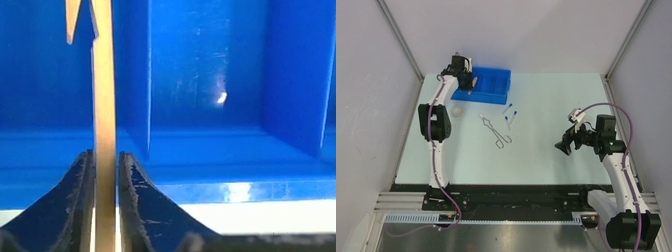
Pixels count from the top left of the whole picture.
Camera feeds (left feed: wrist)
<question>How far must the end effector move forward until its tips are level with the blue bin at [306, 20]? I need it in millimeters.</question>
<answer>About 78 mm along the axis.</answer>
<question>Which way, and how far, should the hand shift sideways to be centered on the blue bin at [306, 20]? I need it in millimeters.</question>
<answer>For the blue bin at [306, 20]: 97 mm right.</answer>
